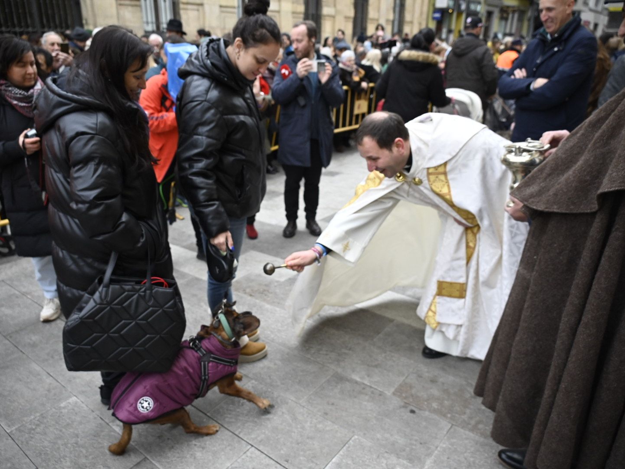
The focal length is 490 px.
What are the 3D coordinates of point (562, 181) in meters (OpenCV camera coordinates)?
(0.85, -0.18, 1.69)

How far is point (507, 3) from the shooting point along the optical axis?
116ft

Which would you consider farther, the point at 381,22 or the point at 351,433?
the point at 381,22

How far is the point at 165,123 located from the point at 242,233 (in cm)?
171

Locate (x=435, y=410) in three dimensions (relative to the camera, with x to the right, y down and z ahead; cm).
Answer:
(64, 92, 258)

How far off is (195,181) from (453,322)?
1.68 metres

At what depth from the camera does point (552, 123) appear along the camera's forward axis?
3863 millimetres

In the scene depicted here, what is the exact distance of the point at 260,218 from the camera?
546 centimetres

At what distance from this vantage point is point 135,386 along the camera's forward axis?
214cm

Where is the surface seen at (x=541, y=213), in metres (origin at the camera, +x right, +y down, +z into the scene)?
(0.83, -0.08, 1.81)

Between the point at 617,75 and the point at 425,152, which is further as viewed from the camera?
the point at 617,75

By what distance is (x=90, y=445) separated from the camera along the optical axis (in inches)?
91.2

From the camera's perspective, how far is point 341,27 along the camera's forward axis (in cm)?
2034

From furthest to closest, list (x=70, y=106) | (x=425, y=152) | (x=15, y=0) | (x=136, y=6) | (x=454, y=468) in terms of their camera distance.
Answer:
1. (x=136, y=6)
2. (x=15, y=0)
3. (x=425, y=152)
4. (x=454, y=468)
5. (x=70, y=106)

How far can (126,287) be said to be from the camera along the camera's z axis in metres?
1.99

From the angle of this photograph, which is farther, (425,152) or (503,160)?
(425,152)

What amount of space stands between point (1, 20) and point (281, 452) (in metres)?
10.9

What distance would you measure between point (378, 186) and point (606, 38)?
6.43 meters

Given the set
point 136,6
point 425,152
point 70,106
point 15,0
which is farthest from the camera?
point 136,6

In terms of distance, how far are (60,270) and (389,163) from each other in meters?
1.67

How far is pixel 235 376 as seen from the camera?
103 inches

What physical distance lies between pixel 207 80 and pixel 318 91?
2.33m

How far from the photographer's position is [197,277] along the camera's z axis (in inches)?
160
